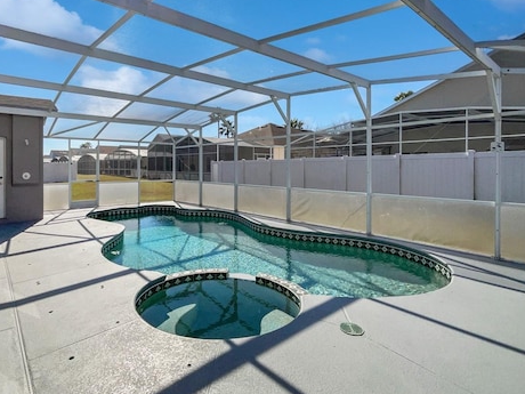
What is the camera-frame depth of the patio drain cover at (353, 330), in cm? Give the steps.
Edge pixels: (339, 326), (364, 332)
Real size across the view: about 23.5 cm
Size in the image = sqrt((364 - 339)^2 + (332 - 326)^2) = 26 px
Focal length: about 330 px
Distance from the camera = focal length * real size / size in the image = 330 * 23.5 / 26 = 298.3 cm
